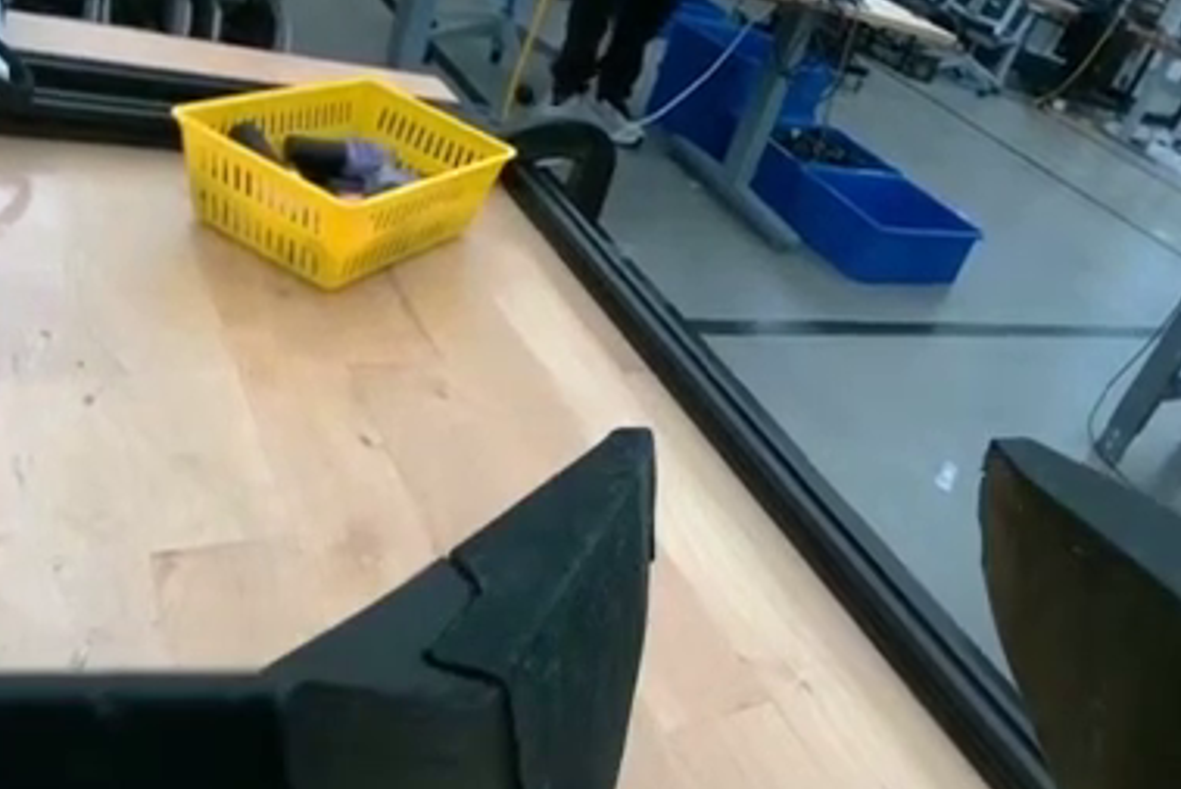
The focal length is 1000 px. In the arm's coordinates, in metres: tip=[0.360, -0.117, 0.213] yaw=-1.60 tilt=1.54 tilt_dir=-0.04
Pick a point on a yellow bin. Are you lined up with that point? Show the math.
Yellow bin: at (328, 235)
Spot straight below the gripper: below the picture
Offset right in the picture ≈ -0.155 m
Offset up in the picture ≈ 0.360 m
Picture right, in the arm's axes = (cos(yaw), sin(yaw)) = (cos(-1.60), sin(-1.60)) = (-0.029, -1.000)
Picture up, in the arm's axes = (-sin(yaw), cos(yaw)) = (1.000, -0.029)
Move = offset right · picture right + offset up · picture up = -0.155 · (-0.029, -1.000) + 0.360 · (1.000, -0.029) = (0.364, 0.145) m
Goal = tip + move = (0.360, -0.117) + (0.364, 0.145) = (0.724, 0.028) m
Distance to move = √(0.364² + 0.145²) = 0.392 m
Lined up (within 0.02 m)? 0.392 ≥ 0.02, so no
